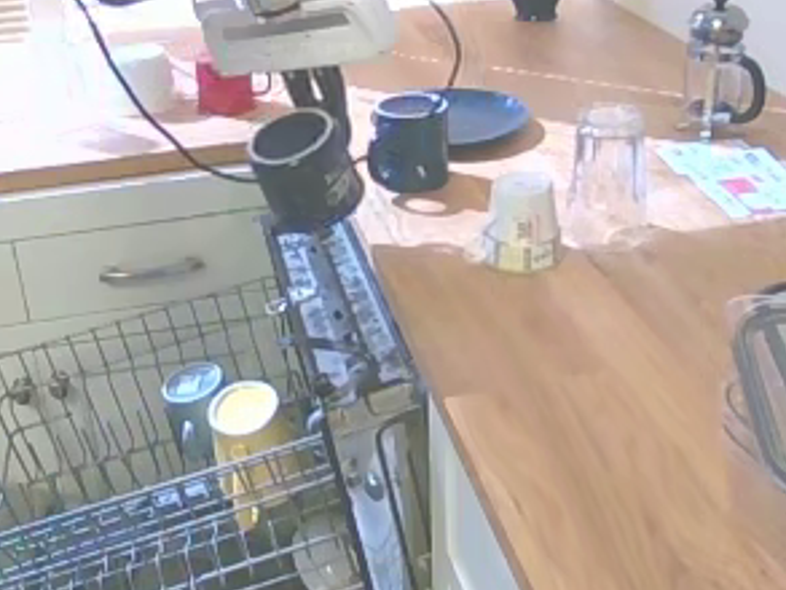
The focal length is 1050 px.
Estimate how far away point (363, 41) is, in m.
0.981
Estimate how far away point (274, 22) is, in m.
1.014
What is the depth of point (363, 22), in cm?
96.3
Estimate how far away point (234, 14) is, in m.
1.025
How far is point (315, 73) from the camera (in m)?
1.036
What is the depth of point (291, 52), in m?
1.023
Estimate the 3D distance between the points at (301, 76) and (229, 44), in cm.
8.0
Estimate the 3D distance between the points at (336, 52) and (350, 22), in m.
0.038
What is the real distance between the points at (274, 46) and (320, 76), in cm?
5.3
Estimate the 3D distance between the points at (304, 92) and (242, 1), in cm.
12.1
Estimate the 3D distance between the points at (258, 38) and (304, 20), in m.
0.058
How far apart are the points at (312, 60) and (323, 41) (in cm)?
2.7
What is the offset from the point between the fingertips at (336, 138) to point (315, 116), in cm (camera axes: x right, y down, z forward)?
-2.1, -2.1, -1.9
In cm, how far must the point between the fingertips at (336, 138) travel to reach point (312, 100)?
5.3
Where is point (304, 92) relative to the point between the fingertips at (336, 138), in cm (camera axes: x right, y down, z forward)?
-3.2, -4.5, -3.1
